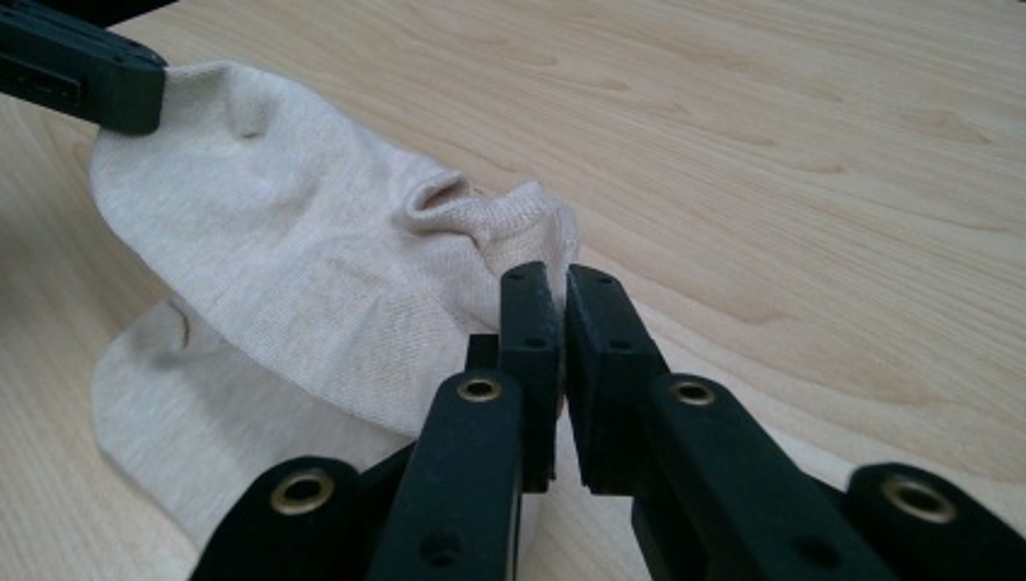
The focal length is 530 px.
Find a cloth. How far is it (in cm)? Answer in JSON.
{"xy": [332, 250], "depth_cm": 13.5}
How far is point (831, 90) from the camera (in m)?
0.283
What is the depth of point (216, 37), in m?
0.361
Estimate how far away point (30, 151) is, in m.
0.284
